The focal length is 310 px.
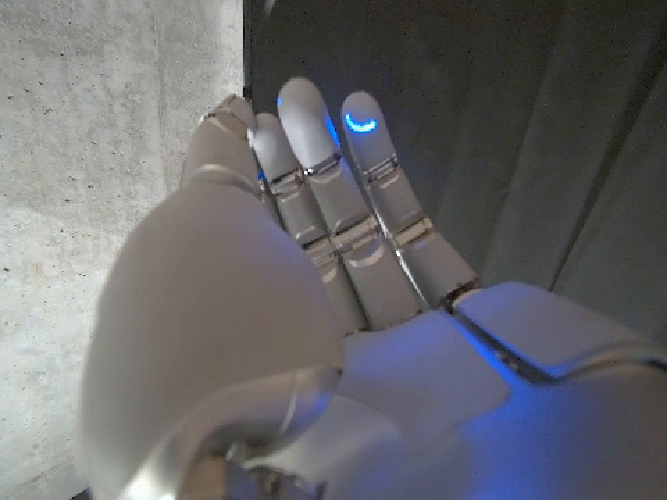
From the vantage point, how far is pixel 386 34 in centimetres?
50.8

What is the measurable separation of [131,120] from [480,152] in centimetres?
74.8

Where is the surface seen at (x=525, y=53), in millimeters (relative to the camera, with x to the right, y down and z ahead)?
(222, -210, 386)

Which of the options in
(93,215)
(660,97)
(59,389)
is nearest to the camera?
(660,97)

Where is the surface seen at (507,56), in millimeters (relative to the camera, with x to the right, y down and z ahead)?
(208, -215, 399)

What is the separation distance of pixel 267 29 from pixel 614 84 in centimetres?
66.2

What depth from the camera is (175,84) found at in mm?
750

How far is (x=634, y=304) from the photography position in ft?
1.170

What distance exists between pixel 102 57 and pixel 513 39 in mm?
755

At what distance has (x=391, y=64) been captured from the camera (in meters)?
0.512

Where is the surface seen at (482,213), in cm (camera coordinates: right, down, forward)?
(20.5, -4.6, 45.0)

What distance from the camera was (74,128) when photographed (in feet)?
2.069

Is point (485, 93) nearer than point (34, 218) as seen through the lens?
Yes

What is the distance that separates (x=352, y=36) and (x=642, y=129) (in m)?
0.424

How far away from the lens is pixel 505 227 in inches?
17.04

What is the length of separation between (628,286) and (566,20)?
0.886 ft

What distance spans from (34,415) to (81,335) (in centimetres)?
24.1

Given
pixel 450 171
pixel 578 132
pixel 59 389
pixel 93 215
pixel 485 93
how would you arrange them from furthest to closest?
pixel 59 389, pixel 93 215, pixel 450 171, pixel 485 93, pixel 578 132

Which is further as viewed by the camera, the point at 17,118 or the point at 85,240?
the point at 85,240

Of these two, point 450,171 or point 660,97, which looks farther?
point 450,171

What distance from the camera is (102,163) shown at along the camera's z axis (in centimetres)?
69.0

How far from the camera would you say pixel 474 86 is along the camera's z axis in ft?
1.416

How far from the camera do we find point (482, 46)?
0.416 metres
